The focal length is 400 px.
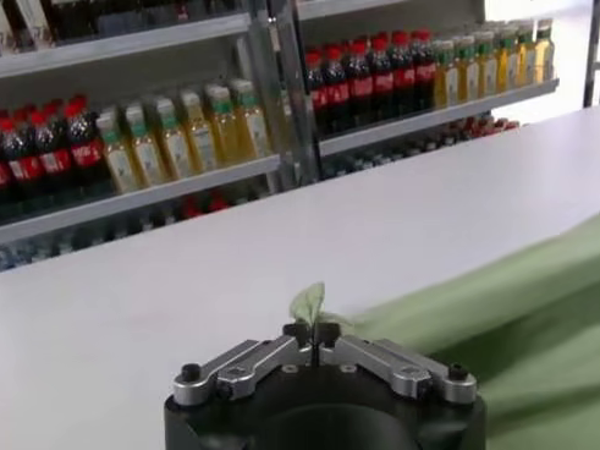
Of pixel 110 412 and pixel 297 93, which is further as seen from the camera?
pixel 297 93

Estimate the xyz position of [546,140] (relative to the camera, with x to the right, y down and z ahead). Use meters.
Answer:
(0.368, -0.126, 0.613)

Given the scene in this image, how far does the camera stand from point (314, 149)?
1030mm

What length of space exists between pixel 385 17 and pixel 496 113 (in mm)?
734

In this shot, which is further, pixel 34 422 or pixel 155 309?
pixel 155 309

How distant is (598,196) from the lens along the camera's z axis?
0.429 metres

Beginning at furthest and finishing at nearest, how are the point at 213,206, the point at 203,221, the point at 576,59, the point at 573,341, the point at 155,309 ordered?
the point at 576,59, the point at 213,206, the point at 203,221, the point at 155,309, the point at 573,341

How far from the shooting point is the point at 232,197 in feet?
4.289

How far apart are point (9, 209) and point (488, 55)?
55.48 inches

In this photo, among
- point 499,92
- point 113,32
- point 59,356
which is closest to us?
point 59,356

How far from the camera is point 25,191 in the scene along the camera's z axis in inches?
37.54

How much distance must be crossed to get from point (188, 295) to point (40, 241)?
39.79 inches

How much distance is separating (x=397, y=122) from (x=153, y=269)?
0.952 meters

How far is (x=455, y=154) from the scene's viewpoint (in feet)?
2.036

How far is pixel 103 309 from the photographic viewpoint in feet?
1.252

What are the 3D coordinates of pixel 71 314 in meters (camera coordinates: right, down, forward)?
(-0.223, 0.087, 0.382)

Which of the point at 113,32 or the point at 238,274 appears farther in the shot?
the point at 113,32

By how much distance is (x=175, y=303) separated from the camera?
37.0 centimetres

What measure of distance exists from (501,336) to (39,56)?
41.37 inches

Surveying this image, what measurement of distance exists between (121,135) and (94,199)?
178 millimetres

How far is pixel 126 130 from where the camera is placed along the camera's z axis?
3.389ft

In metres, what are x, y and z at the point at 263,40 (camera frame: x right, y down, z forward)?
(-0.090, -0.445, 0.979)

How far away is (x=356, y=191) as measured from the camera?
55.3cm
